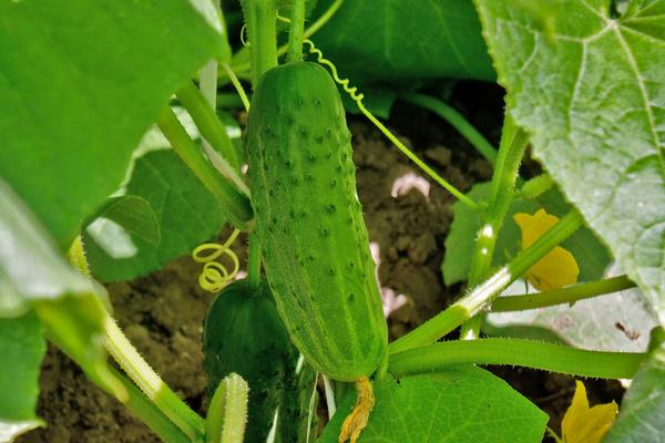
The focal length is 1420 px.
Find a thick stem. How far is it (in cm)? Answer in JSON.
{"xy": [515, 357], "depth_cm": 50.2}
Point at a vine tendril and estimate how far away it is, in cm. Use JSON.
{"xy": [385, 130], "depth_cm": 58.6}
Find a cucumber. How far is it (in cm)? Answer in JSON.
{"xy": [313, 222], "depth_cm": 48.8}
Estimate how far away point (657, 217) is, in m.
0.429
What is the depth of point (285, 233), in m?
0.489
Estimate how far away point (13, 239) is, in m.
0.329
